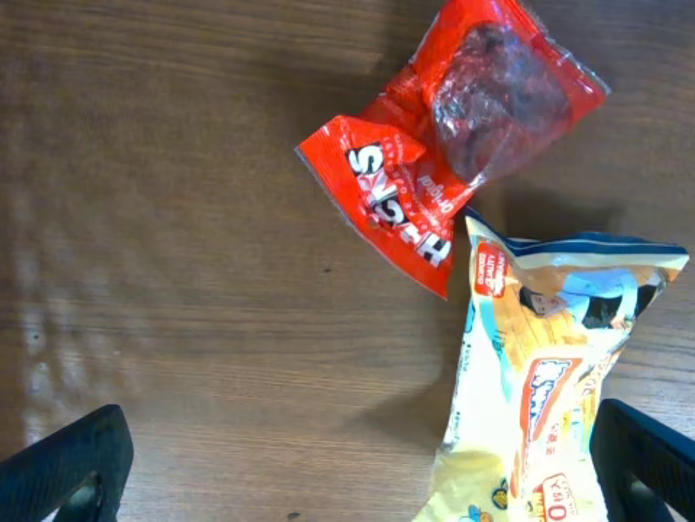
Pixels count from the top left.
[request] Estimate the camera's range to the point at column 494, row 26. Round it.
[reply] 23 centimeters.
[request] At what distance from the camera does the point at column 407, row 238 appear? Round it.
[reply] 25 centimeters.
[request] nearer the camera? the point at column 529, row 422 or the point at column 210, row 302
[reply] The point at column 529, row 422.
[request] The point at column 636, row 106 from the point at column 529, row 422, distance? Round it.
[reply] 20 centimeters.
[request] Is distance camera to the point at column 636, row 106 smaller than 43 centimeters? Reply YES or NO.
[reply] YES.
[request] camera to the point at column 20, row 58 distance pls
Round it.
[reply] 28 centimeters.
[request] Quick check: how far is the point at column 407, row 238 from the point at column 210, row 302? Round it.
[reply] 13 centimeters.
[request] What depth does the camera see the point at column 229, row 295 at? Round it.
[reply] 30 centimeters.
